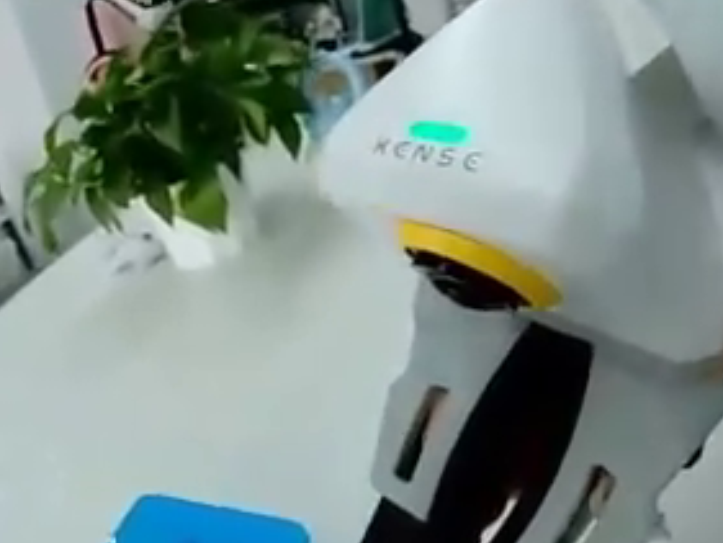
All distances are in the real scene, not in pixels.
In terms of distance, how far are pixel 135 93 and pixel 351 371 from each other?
40.7 cm

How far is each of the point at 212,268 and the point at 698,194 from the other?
687 mm

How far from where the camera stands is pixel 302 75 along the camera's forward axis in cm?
66.0

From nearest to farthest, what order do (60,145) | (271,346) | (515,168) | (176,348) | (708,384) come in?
(515,168), (708,384), (271,346), (176,348), (60,145)

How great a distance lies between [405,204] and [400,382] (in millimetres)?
79

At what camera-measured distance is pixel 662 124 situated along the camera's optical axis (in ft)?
0.21

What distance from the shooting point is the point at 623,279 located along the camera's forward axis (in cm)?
6.7

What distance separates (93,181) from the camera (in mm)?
600

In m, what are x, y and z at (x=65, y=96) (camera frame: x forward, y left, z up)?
(2.606, 1.634, 1.032)

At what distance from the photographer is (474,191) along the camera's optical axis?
0.07 metres

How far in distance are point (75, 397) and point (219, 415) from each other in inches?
8.62

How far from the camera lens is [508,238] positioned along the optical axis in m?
0.07

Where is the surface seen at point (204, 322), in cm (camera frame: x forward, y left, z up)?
(57.9, 17.3, -5.3)

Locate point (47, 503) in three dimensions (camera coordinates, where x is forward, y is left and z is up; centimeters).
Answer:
(38.5, 27.8, -18.8)

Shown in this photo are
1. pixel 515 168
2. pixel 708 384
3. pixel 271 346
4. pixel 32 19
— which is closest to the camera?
pixel 515 168

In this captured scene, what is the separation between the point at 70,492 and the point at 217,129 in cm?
41.2

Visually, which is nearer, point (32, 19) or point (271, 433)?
point (271, 433)

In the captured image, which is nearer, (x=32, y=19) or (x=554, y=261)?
(x=554, y=261)

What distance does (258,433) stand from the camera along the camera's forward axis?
15.56 inches

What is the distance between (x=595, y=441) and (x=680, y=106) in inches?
2.89

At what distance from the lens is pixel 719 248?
0.07m

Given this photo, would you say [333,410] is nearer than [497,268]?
No

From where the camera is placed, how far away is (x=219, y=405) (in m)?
0.44
